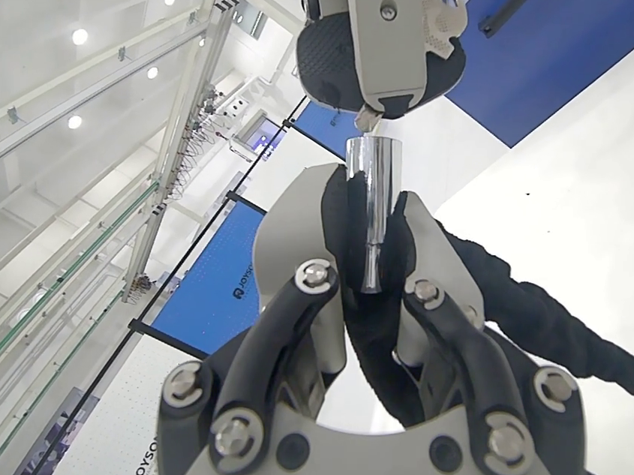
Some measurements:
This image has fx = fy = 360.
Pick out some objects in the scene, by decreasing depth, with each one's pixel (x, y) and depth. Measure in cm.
blue partition panel: [332, 127]; 510.6 cm
white partition panel: [295, 152]; 445.2 cm
blue partition panel: [217, 299]; 298.2 cm
white partition panel: [444, 148]; 269.6 cm

